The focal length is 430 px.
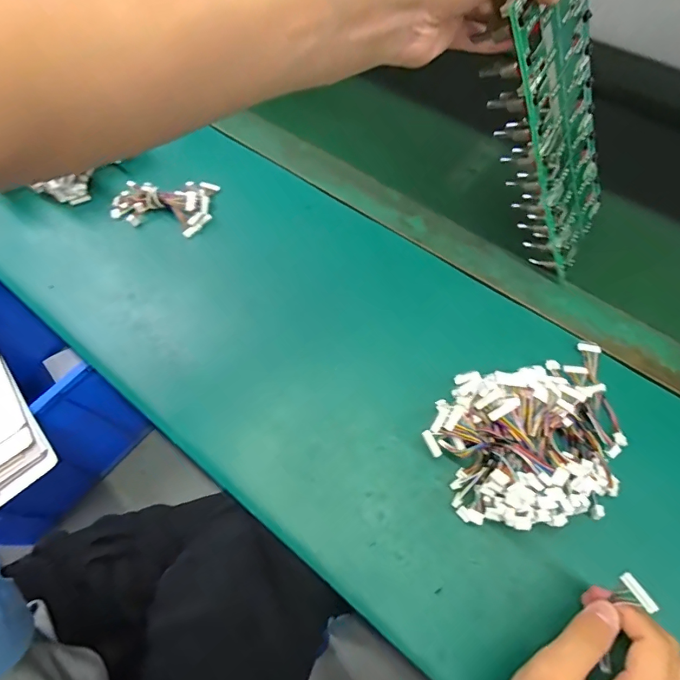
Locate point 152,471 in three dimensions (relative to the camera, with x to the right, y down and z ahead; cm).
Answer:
(-50.4, 35.4, 116.7)

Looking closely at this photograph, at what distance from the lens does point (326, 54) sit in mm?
233

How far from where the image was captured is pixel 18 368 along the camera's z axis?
1.178m

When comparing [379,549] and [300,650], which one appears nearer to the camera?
[379,549]

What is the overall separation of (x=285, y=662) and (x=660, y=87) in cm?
78.1

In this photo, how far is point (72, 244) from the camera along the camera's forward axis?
0.496m

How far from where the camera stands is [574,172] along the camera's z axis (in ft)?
1.256

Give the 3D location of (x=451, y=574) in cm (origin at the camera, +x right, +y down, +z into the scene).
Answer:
(8.7, 18.3, 33.8)

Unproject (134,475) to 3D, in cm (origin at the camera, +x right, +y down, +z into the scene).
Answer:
(-54.4, 35.8, 114.7)

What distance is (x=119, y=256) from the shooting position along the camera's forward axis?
19.00 inches

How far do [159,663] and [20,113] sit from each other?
0.438 m

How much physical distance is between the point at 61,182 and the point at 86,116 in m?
0.345

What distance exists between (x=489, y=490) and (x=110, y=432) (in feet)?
3.040

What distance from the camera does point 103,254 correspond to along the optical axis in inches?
19.03

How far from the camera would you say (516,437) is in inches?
13.17

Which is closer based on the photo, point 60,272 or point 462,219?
point 60,272

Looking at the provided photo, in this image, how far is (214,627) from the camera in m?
0.403

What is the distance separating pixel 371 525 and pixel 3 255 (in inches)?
19.39

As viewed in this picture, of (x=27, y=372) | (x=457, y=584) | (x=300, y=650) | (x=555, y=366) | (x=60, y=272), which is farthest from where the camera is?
(x=27, y=372)

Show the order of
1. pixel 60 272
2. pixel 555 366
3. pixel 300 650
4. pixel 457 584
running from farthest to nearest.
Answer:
pixel 60 272 > pixel 300 650 > pixel 555 366 > pixel 457 584

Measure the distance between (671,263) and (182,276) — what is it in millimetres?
568

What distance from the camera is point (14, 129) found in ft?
0.686

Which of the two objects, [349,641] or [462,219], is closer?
[462,219]
